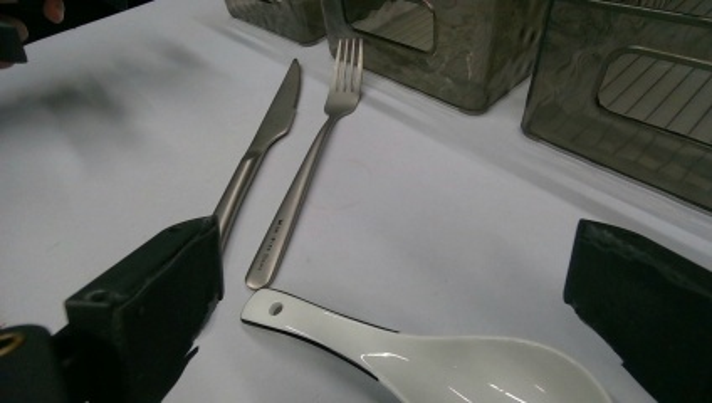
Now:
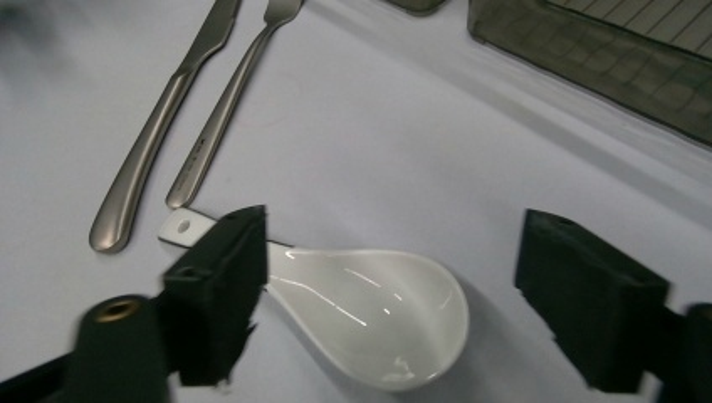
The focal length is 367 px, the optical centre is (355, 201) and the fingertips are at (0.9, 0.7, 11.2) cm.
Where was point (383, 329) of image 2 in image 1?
out of view
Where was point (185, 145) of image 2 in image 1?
[261, 224]
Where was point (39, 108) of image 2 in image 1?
[107, 178]
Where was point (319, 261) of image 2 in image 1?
[429, 349]
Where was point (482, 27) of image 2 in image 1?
[534, 126]
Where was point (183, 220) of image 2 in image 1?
[274, 302]
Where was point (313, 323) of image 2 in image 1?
out of view
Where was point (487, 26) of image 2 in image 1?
[539, 125]
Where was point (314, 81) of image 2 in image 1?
[383, 168]
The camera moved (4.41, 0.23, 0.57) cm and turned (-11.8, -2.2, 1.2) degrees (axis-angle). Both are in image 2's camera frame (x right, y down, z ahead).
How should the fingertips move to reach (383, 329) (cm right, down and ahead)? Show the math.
Match in image 1: out of view, so can't triangulate
Depth ≈ 10.9 cm
Right of the camera = (x - centre x) · depth / focal length = (383 - 355) · 10.9 / 367 = 0.8 cm
Down from the camera = (y - centre y) · depth / focal length = (329 - 201) · 10.9 / 367 = 3.8 cm
From the fingertips = (right, down, depth) - fingertips = (0.8, 3.8, 10.9) - (0.9, 0.7, 11.2) = (-0.1, 3.1, -0.3) cm
Between the fingers? no
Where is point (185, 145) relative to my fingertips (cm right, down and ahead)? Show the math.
Match in image 1: (261, 224)
Lens distortion: small
Corrected for the turn = (261, 224) rotated by (11.8, 2.2, -1.2) degrees = (275, 150)
Shift in x = 275 - 185 = 90 px
Pixels from centre = 275 - 355 = -80 px
Depth = (focal length · move right - pixels from centre · move ahead) / shift = (367 · 4.41 - (-80) · 0.57) / 90 = (1618.47 - (-45.6)) / 90 = 1664.07 / 90 = 18.5 cm
Right of the camera = (x - centre x) · depth / focal length = (185 - 355) · 18.5 / 367 = -8.6 cm
Down from the camera = (y - centre y) · depth / focal length = (145 - 201) · 18.5 / 367 = -2.8 cm
From the fingertips = (right, down, depth) - fingertips = (-8.6, -2.8, 18.5) - (0.9, 0.7, 11.2) = (-9.5, -3.5, 7.3) cm
Between the fingers? no
